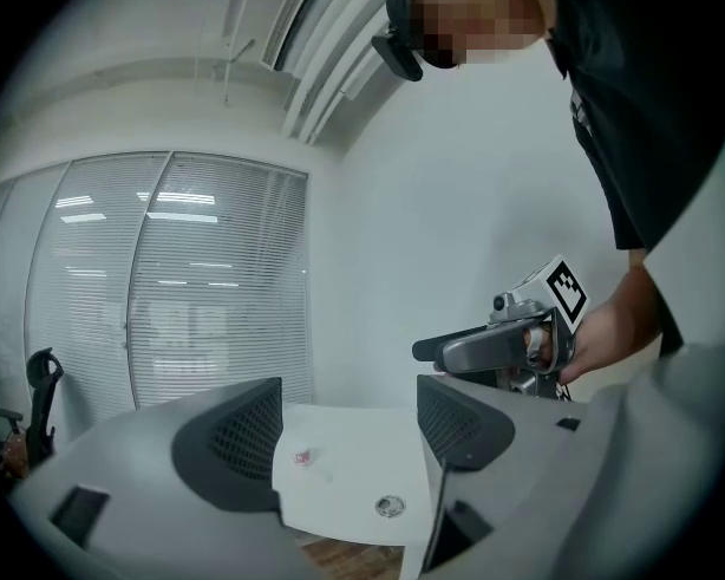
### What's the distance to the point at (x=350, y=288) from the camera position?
1.22 m

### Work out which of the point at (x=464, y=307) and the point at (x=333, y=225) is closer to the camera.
the point at (x=464, y=307)

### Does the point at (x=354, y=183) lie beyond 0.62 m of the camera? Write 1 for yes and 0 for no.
1

